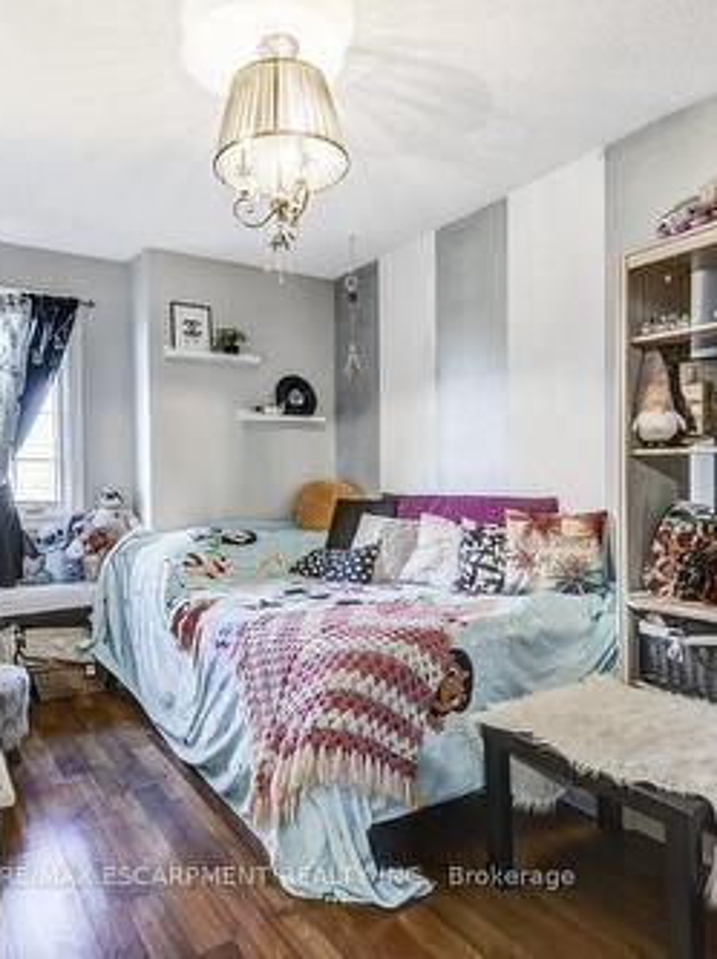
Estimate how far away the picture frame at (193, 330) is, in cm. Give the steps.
Endpoints: (191, 302), (191, 353)
Physical size ~ 29.3 cm
Size in the image = 353 - 302 = 51 px
Focal length ~ 670 px
Distance from the camera = focal length * physical size / size in the image = 670 * 29.3 / 51 = 384.9 cm
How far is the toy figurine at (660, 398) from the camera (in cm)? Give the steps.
Endpoints: (643, 350), (668, 445)
Physical size ~ 31.1 cm
Size in the image = sqrt((668 - 643)**2 + (445 - 350)**2) = 98 px
Distance from the camera = focal length * physical size / size in the image = 670 * 31.1 / 98 = 212.6 cm
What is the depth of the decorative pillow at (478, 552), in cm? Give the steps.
Endpoints: (480, 522), (480, 594)
Physical size ~ 29.3 cm
Size in the image = 594 - 522 = 72 px
Distance from the camera = focal length * physical size / size in the image = 670 * 29.3 / 72 = 272.7 cm
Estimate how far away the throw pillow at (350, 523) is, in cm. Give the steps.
Endpoints: (331, 514), (395, 514)
Physical size ~ 33.9 cm
Size in the image = 395 - 331 = 64 px
Distance from the camera = focal length * physical size / size in the image = 670 * 33.9 / 64 = 354.9 cm
